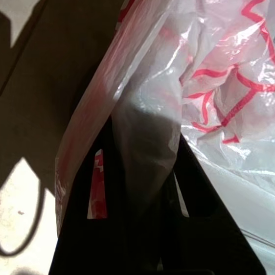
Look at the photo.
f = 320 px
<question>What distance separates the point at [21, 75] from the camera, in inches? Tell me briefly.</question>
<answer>Relative to the camera, the point at [21, 75] sits at a depth of 13.5 in.</answer>
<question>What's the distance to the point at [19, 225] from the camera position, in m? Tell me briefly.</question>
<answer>The point at [19, 225] is at a depth of 0.351 m.</answer>
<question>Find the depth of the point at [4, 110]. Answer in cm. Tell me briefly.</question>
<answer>Measured from the camera, the point at [4, 110] is 33.7 cm away.</answer>
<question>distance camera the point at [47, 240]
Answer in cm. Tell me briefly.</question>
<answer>The distance between the lens and the point at [47, 240] is 36.4 cm.</answer>
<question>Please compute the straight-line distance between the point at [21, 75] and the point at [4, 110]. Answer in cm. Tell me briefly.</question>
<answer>A string stretched from the point at [21, 75] to the point at [4, 110] would measure 4.3 cm.</answer>
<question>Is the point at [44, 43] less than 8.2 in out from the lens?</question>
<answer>No.</answer>
